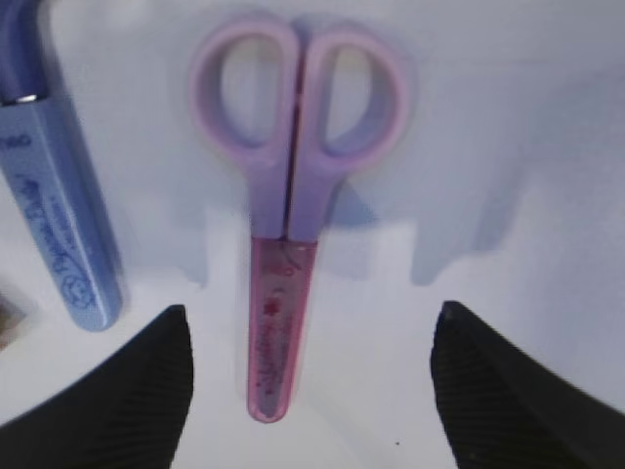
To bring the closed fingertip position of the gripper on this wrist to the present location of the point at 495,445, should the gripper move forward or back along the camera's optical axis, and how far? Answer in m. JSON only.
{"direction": "back", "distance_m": 0.036}

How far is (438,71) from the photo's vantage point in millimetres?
114

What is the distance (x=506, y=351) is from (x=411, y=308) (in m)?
0.05

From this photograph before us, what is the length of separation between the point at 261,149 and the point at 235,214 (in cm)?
2.1

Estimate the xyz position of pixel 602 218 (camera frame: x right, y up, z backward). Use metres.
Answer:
(0.077, -0.001, -0.129)

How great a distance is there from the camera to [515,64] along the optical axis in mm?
113

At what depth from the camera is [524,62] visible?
0.11 metres

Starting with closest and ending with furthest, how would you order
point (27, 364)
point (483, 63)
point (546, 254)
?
point (483, 63) → point (546, 254) → point (27, 364)

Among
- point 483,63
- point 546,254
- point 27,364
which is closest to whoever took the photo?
point 483,63

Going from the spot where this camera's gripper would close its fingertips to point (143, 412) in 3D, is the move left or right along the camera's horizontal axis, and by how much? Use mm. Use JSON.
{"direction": "left", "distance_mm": 30}

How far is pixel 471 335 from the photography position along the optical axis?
9.7 centimetres

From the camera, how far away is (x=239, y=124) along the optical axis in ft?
0.40

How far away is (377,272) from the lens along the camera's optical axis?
0.458 feet

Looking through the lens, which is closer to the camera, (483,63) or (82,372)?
(483,63)

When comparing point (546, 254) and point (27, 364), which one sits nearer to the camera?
point (546, 254)

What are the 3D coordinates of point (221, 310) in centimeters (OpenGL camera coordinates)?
(-2.9, -2.9, -14.7)

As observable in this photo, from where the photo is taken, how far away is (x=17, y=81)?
112mm

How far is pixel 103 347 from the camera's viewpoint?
155 mm

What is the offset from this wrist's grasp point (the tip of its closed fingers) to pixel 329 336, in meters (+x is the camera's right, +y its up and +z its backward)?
(0.006, -0.012, -0.029)

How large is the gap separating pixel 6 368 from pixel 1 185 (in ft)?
0.22

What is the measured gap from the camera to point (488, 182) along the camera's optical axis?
126 millimetres

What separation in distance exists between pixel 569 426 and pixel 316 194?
75 mm

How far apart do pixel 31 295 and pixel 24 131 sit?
57 millimetres

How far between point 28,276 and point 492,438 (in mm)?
132

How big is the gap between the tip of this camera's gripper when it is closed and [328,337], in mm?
33

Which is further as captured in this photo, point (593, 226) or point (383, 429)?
point (383, 429)

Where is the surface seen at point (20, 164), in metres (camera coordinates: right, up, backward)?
(-0.073, 0.013, -0.120)
